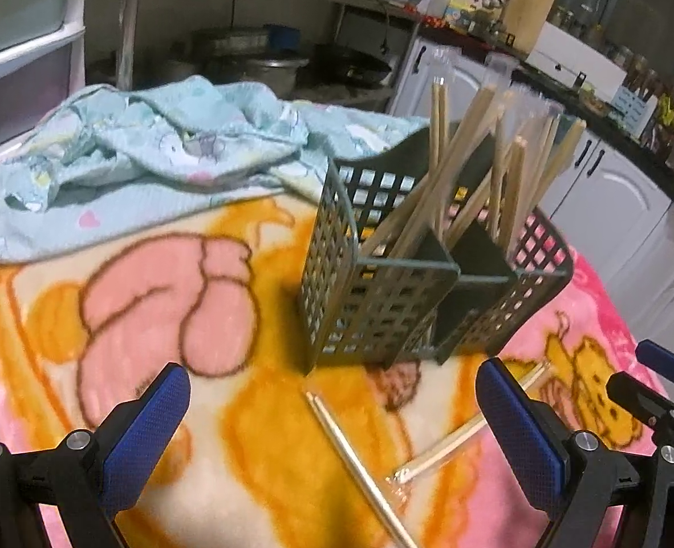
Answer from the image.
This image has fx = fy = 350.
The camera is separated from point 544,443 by 0.06 meters.
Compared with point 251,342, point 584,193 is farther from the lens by 0.88 meters.
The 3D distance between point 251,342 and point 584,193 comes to 1.41 meters.
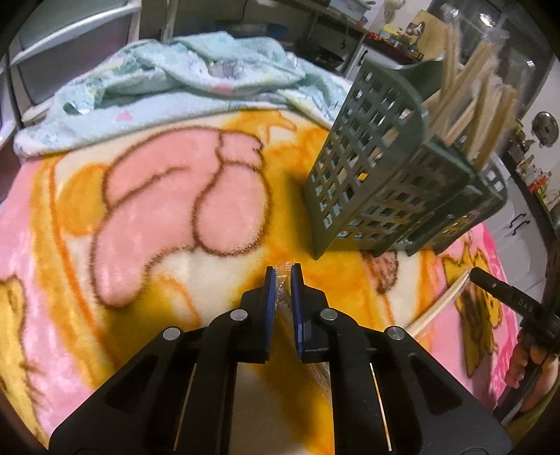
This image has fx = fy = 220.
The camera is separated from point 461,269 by 0.21 meters.
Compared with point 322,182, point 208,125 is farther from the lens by 0.04 meters.
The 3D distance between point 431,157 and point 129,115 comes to 0.26 meters.
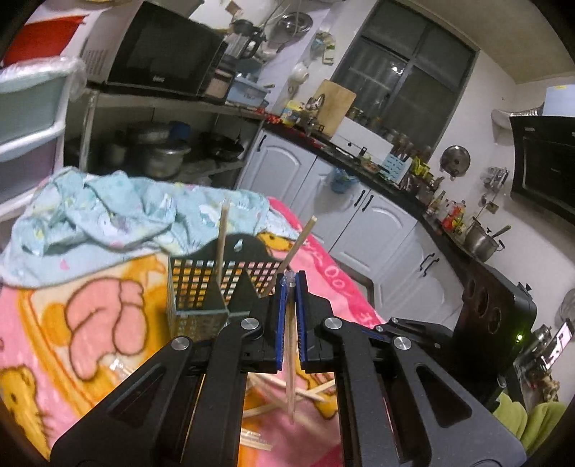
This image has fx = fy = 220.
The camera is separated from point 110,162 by 0.66 meters.
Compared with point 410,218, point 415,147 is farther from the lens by 0.32 meters.
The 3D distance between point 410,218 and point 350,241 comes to 0.46 meters.
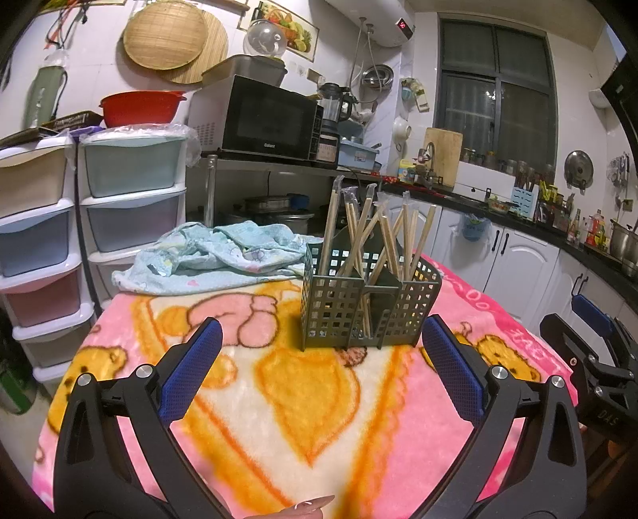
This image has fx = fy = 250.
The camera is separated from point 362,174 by 1.29 meters.
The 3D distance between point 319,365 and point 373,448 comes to 0.13 meters.
